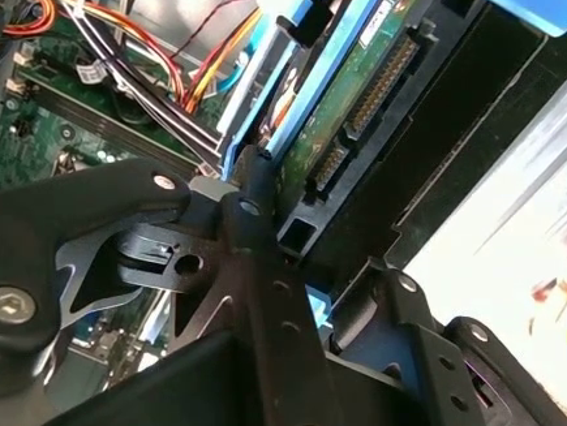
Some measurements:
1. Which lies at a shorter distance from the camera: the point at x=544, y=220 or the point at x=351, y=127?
the point at x=351, y=127
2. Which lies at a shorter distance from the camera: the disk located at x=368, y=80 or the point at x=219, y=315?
the point at x=219, y=315
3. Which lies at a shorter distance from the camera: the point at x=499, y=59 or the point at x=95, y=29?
the point at x=499, y=59
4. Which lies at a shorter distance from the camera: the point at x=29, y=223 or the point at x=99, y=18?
the point at x=29, y=223
